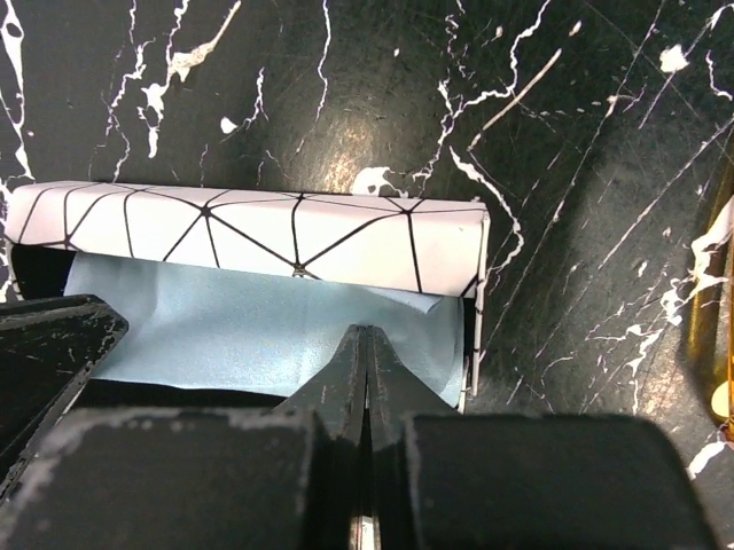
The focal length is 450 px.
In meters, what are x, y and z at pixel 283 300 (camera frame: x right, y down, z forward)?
(-0.030, 0.007, 0.155)

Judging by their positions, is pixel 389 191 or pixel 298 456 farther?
pixel 389 191

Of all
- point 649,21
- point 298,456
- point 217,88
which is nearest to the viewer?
point 298,456

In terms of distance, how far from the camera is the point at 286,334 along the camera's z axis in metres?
0.157

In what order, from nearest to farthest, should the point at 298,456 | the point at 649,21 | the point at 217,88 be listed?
the point at 298,456
the point at 649,21
the point at 217,88

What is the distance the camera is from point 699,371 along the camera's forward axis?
13.6 cm

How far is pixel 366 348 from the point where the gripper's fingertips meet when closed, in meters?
0.023

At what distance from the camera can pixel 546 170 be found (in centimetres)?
13.3

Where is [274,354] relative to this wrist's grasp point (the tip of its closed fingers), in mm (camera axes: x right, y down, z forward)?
(-32, 7, 9)

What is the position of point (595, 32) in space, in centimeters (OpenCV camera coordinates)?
(6.1, -6.8, 12.1)

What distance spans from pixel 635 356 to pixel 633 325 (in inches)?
0.41

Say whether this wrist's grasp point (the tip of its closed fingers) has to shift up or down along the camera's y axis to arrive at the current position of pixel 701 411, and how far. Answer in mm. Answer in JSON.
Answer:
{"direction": "down", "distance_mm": 22}

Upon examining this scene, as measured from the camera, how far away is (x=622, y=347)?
0.140 meters

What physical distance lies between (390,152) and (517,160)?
0.130ft

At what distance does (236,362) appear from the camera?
0.526 feet

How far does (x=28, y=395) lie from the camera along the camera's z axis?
12.0 centimetres

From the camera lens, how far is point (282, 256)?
0.130 m

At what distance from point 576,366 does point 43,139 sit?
22.1 centimetres

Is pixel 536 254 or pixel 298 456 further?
pixel 536 254

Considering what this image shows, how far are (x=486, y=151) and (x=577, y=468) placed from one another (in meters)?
0.119

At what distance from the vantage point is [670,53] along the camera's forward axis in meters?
0.118

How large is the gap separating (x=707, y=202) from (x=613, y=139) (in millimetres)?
31

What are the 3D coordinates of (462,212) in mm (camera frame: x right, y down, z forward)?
(26, -19, 127)

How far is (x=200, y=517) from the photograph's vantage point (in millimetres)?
29

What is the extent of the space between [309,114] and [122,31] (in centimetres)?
7.8

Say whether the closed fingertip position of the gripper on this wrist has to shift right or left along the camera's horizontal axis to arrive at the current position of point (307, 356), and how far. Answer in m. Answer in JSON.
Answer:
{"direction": "left", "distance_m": 0.020}
